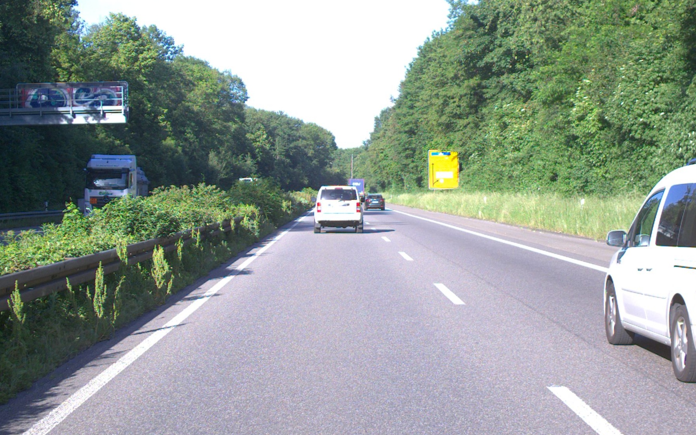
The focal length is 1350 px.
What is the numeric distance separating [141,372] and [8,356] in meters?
1.13

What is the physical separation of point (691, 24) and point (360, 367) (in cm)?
3022

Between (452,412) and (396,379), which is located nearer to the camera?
(452,412)

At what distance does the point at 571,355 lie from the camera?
12597mm

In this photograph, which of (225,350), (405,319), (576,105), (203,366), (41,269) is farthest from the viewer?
(576,105)

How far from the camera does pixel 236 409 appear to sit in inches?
372

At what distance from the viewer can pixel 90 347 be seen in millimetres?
12688

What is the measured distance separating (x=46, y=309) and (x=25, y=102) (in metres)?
63.8

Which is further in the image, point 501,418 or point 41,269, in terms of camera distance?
point 41,269

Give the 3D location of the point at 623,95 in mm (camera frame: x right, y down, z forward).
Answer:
(10492, -4597, 51410)

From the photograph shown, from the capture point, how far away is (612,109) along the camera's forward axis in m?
56.3

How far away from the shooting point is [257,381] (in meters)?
10.8

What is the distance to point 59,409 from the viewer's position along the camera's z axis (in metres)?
9.34

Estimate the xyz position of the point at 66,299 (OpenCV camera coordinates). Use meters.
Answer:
(-2.75, 0.79, 13.23)

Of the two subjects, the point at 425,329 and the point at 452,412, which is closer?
the point at 452,412

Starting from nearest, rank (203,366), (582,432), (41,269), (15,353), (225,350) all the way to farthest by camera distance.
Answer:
(582,432), (15,353), (203,366), (225,350), (41,269)

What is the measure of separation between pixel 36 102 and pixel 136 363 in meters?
58.5

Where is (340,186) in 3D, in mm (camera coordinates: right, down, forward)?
(-271, -1103, 48827)

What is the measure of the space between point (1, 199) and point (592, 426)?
68754mm

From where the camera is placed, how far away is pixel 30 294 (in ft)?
36.6

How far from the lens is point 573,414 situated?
9.27 metres

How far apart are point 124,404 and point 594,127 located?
5140 cm

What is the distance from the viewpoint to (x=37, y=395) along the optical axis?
10.1 metres
